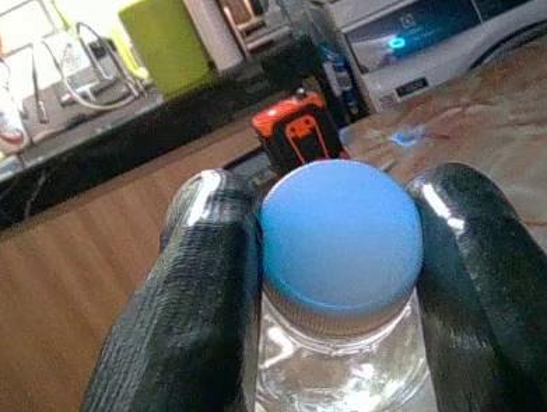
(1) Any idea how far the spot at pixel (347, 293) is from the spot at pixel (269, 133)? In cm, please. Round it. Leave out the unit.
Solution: 55
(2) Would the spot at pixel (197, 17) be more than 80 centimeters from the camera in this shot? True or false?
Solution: true
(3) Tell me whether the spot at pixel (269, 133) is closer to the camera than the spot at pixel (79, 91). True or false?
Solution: true
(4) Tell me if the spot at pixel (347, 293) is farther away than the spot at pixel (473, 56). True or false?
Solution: false
